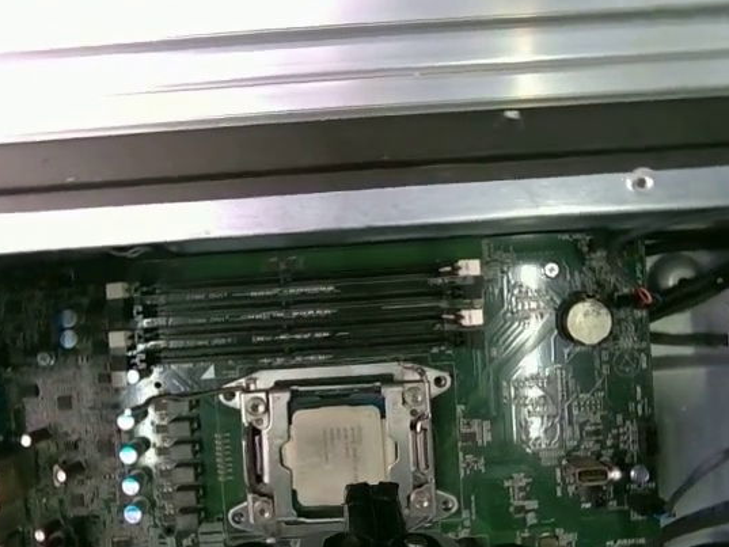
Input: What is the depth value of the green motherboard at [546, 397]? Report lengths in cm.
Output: 24.5
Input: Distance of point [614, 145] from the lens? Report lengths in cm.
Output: 9.2
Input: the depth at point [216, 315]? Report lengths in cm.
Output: 23.7
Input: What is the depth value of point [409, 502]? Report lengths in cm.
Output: 23.4
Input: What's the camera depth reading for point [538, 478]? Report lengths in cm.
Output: 24.4
